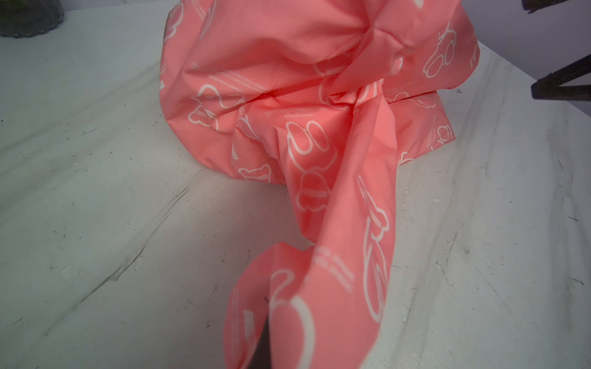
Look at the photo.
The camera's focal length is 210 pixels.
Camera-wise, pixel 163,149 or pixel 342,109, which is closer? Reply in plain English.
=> The closer one is pixel 342,109.
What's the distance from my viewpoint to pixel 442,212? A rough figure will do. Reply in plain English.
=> 24 cm or so.
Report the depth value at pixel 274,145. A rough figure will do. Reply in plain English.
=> Maybe 14 cm.
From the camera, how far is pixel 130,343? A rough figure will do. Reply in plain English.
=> It's roughly 16 cm from the lens.
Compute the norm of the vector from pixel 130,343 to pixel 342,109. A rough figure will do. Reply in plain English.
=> approx 23 cm
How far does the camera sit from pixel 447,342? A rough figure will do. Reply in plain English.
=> Looks like 18 cm.
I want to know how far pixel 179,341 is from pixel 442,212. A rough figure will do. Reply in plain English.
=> roughly 29 cm
